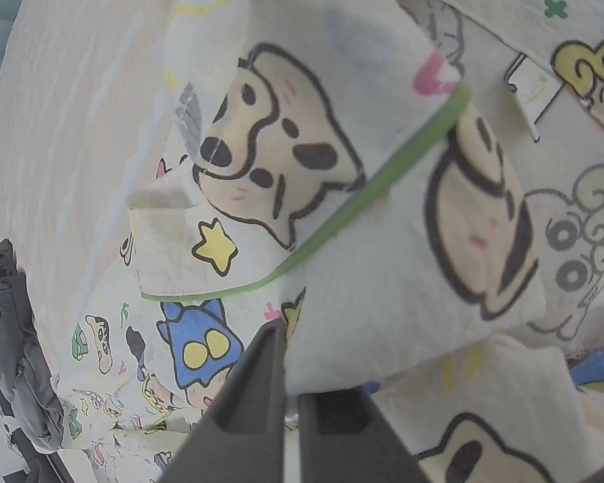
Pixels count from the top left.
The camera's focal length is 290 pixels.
Is the point at (145, 36) nearer to the point the photo was taken from than the point at (64, 120)? Yes or no?

yes

When you look at this picture and think about how far things are from the camera, which would you say is nearer, the point at (79, 348) or the point at (282, 374)?

the point at (282, 374)

Is the point at (139, 71) at a shallower depth than the point at (46, 196)? Yes or no?

yes

What's the z-distance of the point at (64, 232) from the camera?

250 mm

For the log: distance between the point at (139, 71) and the point at (282, 374)?

190 mm

